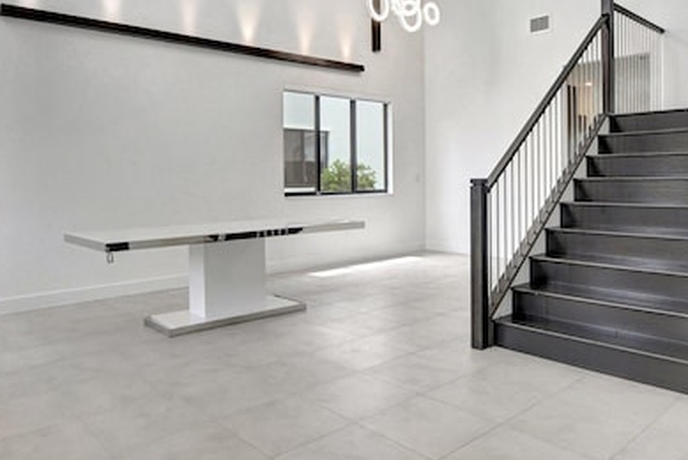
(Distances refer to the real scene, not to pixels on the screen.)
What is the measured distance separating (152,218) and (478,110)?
16.0 ft

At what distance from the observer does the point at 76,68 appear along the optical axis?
543 cm

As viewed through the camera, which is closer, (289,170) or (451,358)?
(451,358)

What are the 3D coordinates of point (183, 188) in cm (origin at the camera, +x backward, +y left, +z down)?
(-626, 178, -47)

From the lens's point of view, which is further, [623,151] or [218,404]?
[623,151]

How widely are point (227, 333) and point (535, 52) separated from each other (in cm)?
565

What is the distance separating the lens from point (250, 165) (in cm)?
682

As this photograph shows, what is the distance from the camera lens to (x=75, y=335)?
179 inches

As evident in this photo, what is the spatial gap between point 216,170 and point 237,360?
10.3 ft

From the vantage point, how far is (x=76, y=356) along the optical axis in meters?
4.03

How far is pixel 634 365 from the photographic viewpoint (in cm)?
339

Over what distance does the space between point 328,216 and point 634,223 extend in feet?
13.6

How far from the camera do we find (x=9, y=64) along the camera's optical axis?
5043mm

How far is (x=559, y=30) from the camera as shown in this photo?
7275 mm

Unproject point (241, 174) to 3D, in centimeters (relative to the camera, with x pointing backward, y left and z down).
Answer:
(-675, 123, -68)

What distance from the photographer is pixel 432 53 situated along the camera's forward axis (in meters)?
8.80

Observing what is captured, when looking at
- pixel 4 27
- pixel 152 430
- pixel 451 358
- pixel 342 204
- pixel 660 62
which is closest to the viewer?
pixel 152 430

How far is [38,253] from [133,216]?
0.95m

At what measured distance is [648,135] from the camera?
503 cm

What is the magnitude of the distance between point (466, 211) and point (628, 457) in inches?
244

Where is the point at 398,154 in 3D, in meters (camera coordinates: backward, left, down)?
(-8.66, -0.84, -1.17)

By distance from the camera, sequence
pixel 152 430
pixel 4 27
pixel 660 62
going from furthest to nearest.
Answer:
pixel 660 62, pixel 4 27, pixel 152 430

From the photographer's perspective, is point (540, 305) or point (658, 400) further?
point (540, 305)
